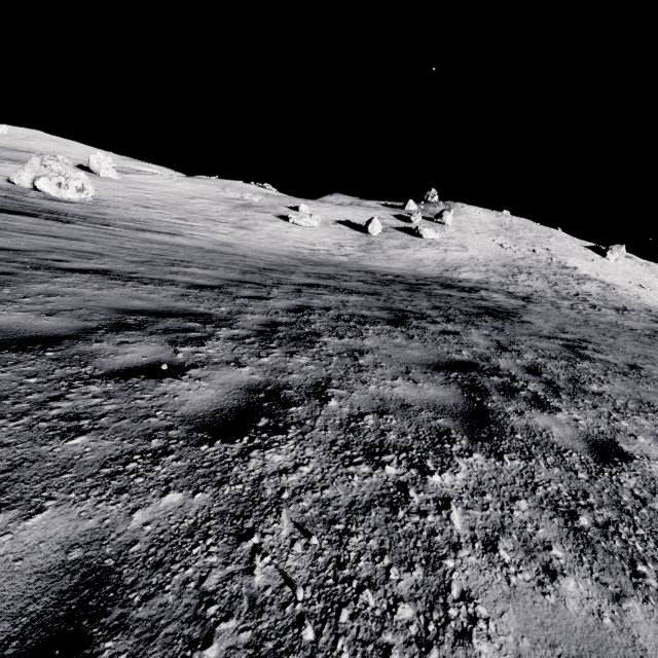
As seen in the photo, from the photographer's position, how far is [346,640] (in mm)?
1159

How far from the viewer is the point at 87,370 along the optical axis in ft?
8.63

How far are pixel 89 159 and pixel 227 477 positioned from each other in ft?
157

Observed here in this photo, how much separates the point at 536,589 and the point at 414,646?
2.32 ft

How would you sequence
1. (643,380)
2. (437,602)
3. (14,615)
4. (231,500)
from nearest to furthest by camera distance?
(14,615)
(437,602)
(231,500)
(643,380)

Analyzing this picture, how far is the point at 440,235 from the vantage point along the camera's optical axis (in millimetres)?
46594

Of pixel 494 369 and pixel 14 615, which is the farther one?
pixel 494 369

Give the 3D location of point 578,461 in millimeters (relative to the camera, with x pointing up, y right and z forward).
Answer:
(-1090, 2057, 2715)

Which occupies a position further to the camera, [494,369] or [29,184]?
[29,184]

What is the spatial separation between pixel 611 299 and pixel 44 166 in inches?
1840

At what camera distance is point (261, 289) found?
7.96 metres

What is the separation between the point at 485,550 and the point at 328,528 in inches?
31.7

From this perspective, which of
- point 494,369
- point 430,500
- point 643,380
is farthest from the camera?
point 643,380

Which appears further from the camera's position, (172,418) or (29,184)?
(29,184)

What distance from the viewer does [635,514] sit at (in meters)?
2.17

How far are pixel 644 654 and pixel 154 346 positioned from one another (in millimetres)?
3814

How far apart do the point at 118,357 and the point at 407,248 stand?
38.2m

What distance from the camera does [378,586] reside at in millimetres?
1367

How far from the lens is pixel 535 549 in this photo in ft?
5.64

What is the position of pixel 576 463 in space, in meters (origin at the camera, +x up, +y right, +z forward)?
(-1.09, 2.01, 2.68)

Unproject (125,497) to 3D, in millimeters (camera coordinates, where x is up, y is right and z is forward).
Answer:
(-792, -957, 1551)

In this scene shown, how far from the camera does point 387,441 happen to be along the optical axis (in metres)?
2.45

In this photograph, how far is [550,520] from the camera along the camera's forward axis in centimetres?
196
